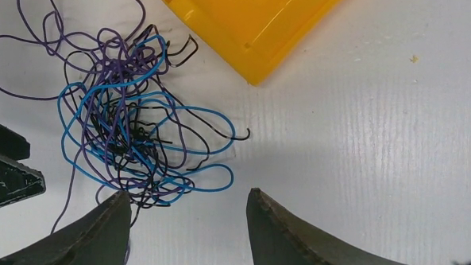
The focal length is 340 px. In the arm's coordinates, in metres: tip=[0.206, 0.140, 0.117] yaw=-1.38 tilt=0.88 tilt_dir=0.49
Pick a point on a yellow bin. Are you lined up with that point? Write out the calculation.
Yellow bin: pixel (250, 4)
Spot straight below the gripper: (233, 169)
Error right in the image ≈ 0.012 m
Error up in the image ≈ 0.116 m
Image right, in the arm's axes = (cos(yaw), sin(yaw)) = (cos(-1.38), sin(-1.38)) = (0.190, -0.982)
Image up, in the arm's axes = (-sin(yaw), cos(yaw)) = (0.982, 0.190)
Move = error right × image right + error up × image up = 0.012 × (0.190, -0.982) + 0.116 × (0.982, 0.190) = (0.116, 0.010) m
Target = tip + move = (0.206, 0.140) + (0.116, 0.010) = (0.322, 0.150) m
Length of the move = √(0.116² + 0.010²) = 0.116 m
Lined up (within 0.02 m)? 0.116 ≥ 0.02, so no
